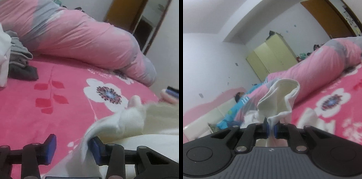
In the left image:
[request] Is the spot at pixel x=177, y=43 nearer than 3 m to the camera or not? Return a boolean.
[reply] True
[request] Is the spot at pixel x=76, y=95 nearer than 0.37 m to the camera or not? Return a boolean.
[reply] False
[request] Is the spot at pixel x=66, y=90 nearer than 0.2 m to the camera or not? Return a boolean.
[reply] False
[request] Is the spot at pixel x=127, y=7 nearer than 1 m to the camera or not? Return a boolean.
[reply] False
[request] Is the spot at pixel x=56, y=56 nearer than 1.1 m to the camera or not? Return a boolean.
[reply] True
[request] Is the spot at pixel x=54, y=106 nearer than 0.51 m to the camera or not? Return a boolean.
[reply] True
